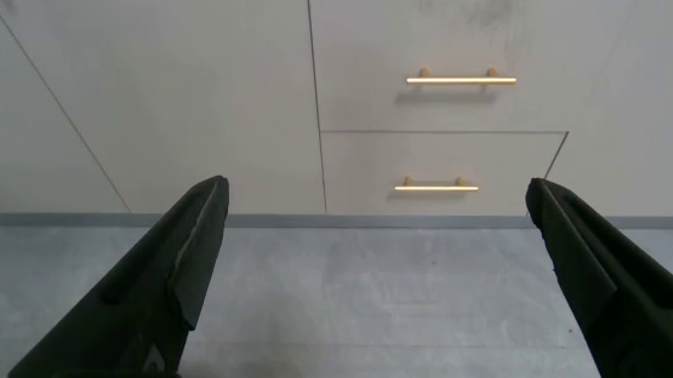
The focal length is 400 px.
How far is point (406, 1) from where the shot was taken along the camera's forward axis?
0.516 metres

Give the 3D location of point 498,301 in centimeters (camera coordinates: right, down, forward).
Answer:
(31.8, 22.0, 75.9)

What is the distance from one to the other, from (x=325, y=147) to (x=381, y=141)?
0.099 metres

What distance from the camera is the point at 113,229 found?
2.905ft

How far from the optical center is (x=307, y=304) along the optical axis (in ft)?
2.480

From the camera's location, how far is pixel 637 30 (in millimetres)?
544

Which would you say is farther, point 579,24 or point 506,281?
point 506,281

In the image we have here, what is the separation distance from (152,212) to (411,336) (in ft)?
1.957

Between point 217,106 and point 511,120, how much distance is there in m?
0.485

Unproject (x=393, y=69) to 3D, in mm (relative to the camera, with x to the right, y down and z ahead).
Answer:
(85, -177, 590)

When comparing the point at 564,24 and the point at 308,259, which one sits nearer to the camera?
the point at 564,24

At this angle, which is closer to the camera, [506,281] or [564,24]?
[564,24]

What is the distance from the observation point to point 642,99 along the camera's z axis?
24.86 inches

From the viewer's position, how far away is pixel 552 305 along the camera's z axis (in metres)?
0.750

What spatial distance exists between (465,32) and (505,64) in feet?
0.291

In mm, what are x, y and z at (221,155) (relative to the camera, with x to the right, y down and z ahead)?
(-207, -60, 727)

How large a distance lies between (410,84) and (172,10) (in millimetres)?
340

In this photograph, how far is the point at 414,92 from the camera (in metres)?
0.621

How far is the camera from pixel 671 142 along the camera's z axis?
0.699 m

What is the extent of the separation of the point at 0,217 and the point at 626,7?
1.250 meters

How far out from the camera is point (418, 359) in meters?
0.680
